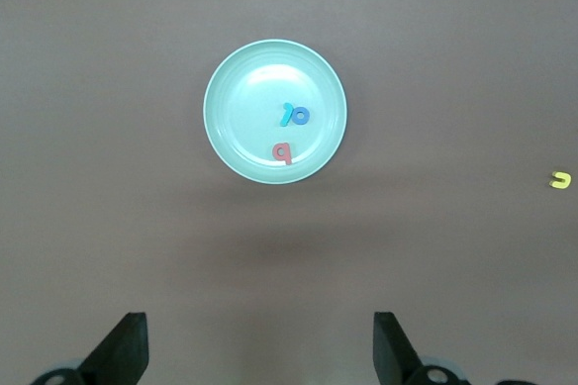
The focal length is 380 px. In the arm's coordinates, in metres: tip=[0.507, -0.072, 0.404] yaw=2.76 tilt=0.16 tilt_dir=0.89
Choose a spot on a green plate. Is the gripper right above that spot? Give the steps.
Green plate: pixel (275, 104)
Spot straight below the gripper: (292, 150)
Error right in the picture ≈ -0.022 m
Error up in the picture ≈ 0.066 m
Picture right, in the arm's axes = (cos(yaw), sin(yaw)) = (cos(2.76), sin(2.76)) = (-0.928, 0.372)
Picture up, in the arm's axes = (-sin(yaw), cos(yaw)) = (-0.372, -0.928)
Move = error right × picture right + error up × picture up = -0.022 × (-0.928, 0.372) + 0.066 × (-0.372, -0.928) = (-0.004, -0.069) m
New position = tip + move = (0.507, -0.072) + (-0.004, -0.069) = (0.503, -0.141) m
Distance to move = √((-0.004)² + (-0.069)²) = 0.069 m
Lined up (within 0.02 m)? 0.069 ≥ 0.02, so no
